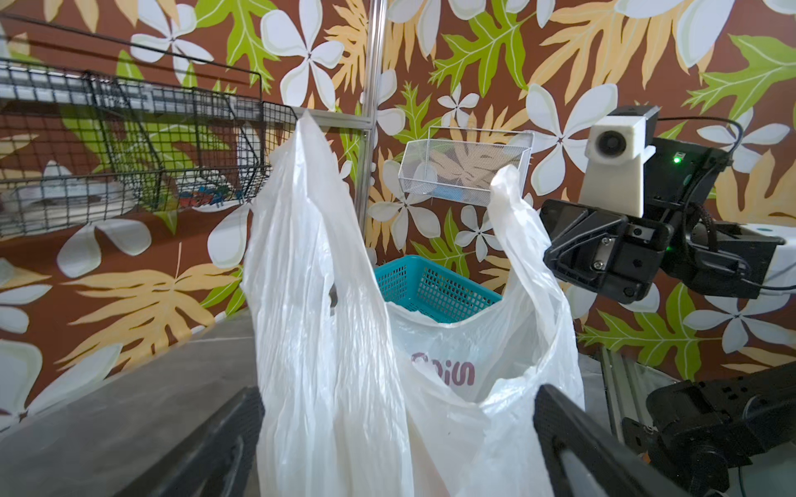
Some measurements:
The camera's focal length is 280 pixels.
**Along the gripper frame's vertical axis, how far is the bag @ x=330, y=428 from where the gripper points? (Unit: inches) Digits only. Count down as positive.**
2.8

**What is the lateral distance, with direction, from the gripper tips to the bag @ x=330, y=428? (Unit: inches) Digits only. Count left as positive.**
1.5

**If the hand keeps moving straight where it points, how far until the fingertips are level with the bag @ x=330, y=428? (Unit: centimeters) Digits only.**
3.5

